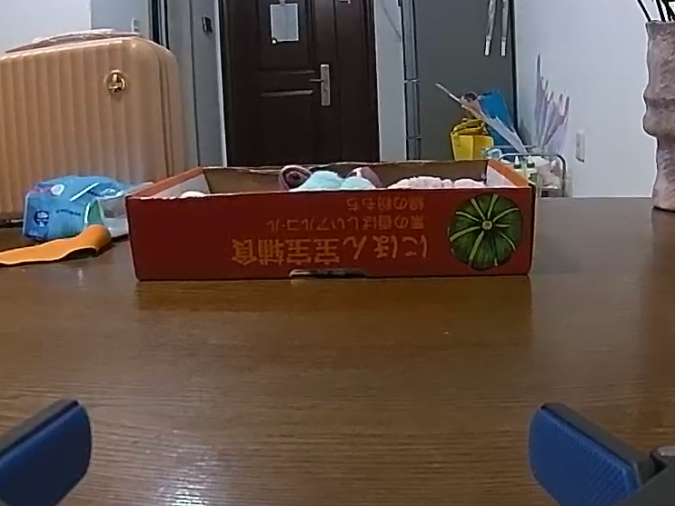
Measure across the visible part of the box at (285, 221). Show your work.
Actual span ≈ 32.6 cm
Edges: (129, 225), (534, 217)
Apparent span = √((534 - 129)² + (225 - 217)²) = 405 px
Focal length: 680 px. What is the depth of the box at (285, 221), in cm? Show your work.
Distance from the camera = focal length · actual span / apparent span = 680 · 32.6 / 405 = 54.7 cm
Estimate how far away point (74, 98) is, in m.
0.82
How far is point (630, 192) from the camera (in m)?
1.62
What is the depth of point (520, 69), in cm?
308.3
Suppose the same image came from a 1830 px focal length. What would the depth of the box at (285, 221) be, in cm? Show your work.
Distance from the camera = focal length · actual span / apparent span = 1830 · 32.6 / 405 = 147.3 cm
